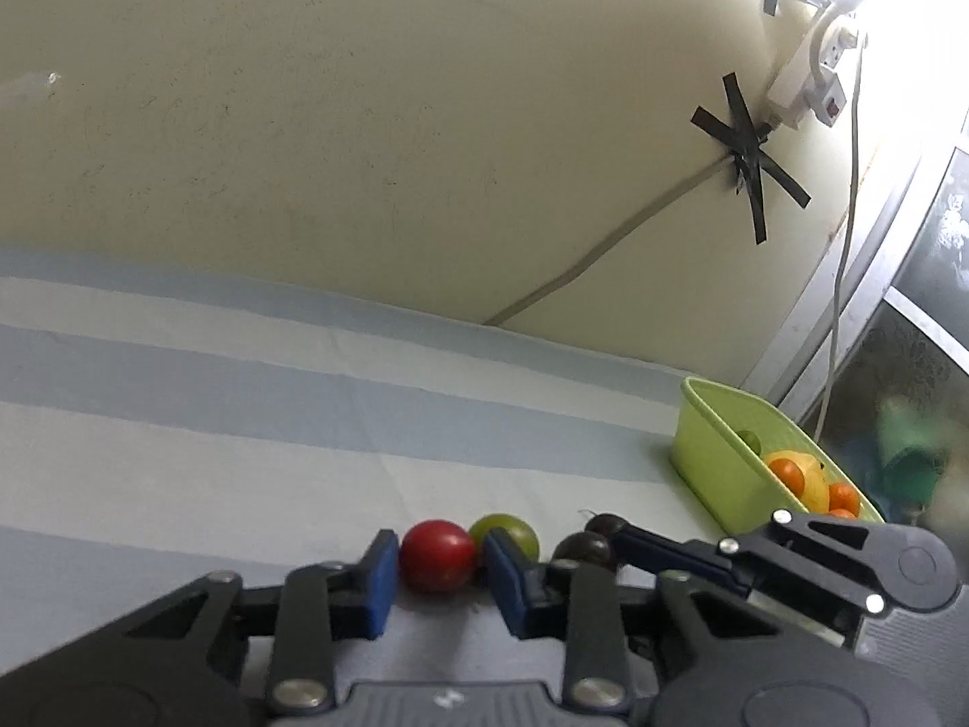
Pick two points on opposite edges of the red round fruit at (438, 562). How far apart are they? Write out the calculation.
Actual span ≈ 2.4 cm
Edges: (438, 520), (438, 592)
Apparent span = 592 − 520 = 72 px
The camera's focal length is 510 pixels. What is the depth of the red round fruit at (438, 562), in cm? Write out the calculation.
Depth = focal length × actual span ÷ apparent span = 510 × 2.4 ÷ 72 = 17.0 cm
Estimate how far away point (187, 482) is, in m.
0.162
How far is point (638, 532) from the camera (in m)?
0.197
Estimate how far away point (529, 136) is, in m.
0.329
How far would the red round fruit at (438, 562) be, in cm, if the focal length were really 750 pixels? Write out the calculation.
Depth = focal length × actual span ÷ apparent span = 750 × 2.4 ÷ 72 = 25.0 cm
